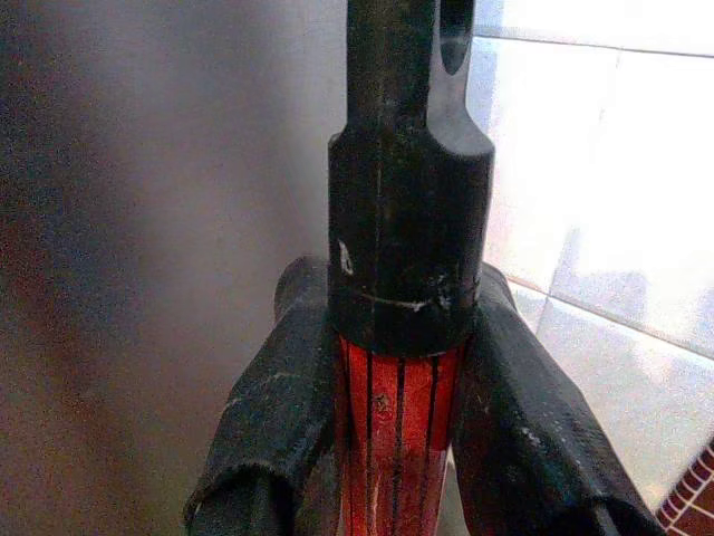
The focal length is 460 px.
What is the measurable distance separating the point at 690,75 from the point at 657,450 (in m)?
0.354

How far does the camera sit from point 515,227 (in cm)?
42.9

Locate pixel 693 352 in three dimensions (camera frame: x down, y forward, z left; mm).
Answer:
(73, 380, -283)

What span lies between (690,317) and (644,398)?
10.4 centimetres

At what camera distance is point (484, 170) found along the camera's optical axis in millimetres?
60

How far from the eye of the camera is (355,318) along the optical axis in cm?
6.7

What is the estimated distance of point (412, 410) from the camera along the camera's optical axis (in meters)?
0.074

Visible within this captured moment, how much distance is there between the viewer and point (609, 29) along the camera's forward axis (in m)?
0.313

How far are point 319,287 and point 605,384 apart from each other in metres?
0.460

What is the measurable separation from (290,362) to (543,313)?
437mm

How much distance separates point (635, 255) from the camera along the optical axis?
372 millimetres

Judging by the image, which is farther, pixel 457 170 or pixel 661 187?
pixel 661 187

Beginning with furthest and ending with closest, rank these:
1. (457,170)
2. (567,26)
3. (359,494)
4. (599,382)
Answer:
(599,382)
(567,26)
(359,494)
(457,170)

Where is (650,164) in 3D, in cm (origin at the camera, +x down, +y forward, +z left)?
(-7.7, 33.5, -21.8)

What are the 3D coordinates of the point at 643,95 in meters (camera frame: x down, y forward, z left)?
(-0.122, 0.319, -0.202)

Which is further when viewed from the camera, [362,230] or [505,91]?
[505,91]

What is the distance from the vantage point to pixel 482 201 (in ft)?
0.202

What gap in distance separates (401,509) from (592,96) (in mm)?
349

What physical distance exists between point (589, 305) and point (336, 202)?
0.420 metres

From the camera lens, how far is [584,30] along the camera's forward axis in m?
0.323

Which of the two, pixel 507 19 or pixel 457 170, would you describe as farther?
pixel 507 19

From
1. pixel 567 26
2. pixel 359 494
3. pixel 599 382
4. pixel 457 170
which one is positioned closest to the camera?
pixel 457 170

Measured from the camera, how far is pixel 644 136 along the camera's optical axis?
329mm
